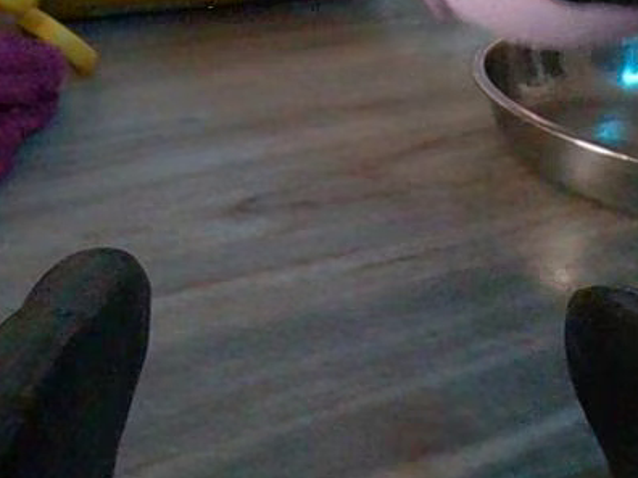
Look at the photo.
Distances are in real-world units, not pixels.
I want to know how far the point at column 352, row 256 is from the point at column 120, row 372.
0.112 metres.
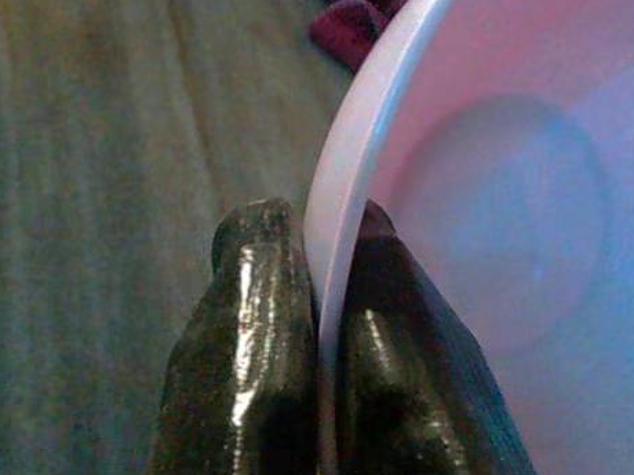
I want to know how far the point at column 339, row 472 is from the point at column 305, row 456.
0.006 metres.
